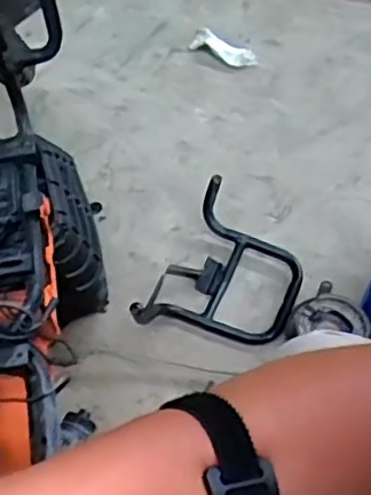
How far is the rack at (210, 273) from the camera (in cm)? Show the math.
Endpoints: (221, 177), (132, 319)
Actual span: about 24.5 cm
Span in pixels = sqrt((221 - 132)^2 + (319 - 177)^2) = 168 px
Focal length: about 680 px
Distance from the camera = focal length * actual span / span in pixels = 680 * 24.5 / 168 = 99.2 cm
